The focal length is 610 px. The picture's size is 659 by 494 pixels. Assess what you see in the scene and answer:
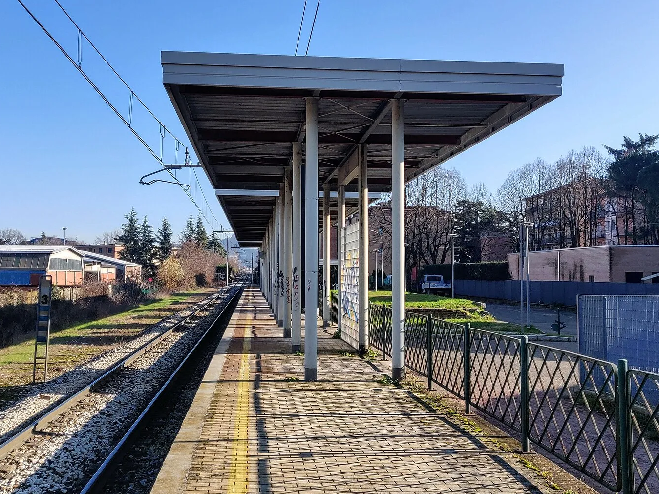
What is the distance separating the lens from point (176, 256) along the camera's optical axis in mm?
69859

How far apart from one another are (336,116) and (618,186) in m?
48.6

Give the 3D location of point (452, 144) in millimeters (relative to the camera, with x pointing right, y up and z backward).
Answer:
(2988, 2502, -14900)

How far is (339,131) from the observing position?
46.5 feet

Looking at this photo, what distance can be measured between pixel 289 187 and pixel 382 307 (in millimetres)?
6339

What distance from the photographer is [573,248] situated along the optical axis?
162 feet

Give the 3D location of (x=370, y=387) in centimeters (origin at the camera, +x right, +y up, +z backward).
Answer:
(70, -242, -1059)

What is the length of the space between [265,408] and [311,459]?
8.48 ft

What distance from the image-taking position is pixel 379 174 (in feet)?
66.7

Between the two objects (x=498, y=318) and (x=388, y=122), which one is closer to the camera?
(x=388, y=122)

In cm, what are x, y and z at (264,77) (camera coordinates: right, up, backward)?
(-109, 281, -999)

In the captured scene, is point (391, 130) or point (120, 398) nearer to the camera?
point (120, 398)

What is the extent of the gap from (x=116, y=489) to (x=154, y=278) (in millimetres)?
61876

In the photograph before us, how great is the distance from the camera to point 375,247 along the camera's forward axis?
221 feet

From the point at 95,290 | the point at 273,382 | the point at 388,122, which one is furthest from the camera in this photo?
the point at 95,290

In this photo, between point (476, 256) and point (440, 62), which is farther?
point (476, 256)

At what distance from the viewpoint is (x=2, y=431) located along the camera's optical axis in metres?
9.06

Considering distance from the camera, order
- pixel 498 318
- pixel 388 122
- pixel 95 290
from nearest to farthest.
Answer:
pixel 388 122 < pixel 498 318 < pixel 95 290

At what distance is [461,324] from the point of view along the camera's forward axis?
9511 millimetres

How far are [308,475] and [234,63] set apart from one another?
655 centimetres

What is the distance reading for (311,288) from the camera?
11.5 meters

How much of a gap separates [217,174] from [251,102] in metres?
8.28

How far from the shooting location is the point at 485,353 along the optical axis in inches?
328
